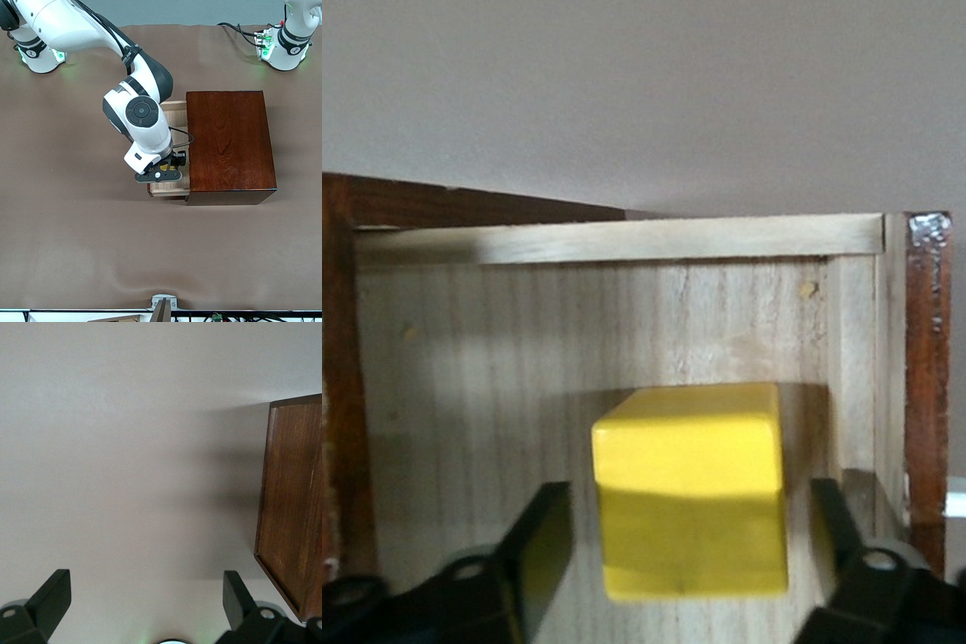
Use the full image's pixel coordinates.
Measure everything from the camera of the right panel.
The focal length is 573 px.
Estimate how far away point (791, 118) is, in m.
0.296
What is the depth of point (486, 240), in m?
0.143
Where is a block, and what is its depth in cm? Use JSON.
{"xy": [689, 488], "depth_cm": 14.7}
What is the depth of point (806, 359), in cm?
18.5
